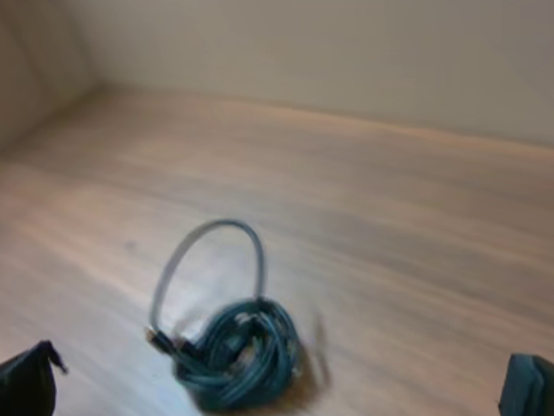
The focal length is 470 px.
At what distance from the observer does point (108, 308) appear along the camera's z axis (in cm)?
51.3

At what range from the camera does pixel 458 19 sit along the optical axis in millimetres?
497

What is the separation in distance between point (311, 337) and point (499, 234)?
0.680 ft

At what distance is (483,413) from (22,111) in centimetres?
93.9

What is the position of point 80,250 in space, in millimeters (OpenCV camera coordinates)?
(-249, 54, 605)

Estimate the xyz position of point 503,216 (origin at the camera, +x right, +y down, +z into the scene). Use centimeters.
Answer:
(22.7, 0.9, 46.7)

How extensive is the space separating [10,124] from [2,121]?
0.016 m

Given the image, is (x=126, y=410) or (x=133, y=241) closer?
(x=126, y=410)

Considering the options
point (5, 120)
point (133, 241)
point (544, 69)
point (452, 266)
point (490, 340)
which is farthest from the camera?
point (5, 120)

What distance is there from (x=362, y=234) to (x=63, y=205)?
45.1 cm

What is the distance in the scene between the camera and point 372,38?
1.895ft

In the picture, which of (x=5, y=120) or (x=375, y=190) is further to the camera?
(x=5, y=120)

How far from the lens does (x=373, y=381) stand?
0.375 m

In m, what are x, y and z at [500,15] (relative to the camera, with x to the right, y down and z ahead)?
(0.227, -0.195, 0.470)

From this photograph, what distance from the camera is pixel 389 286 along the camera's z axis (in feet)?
1.441

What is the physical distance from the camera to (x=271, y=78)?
2.383 feet

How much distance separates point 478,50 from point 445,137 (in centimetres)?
11.6

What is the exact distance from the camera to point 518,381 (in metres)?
0.091

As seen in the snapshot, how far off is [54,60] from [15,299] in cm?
57.4

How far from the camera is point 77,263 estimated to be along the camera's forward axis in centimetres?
58.5

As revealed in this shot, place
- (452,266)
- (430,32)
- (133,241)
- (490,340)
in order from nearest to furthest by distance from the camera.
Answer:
(490,340)
(452,266)
(430,32)
(133,241)

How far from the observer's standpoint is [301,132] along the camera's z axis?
0.682 m
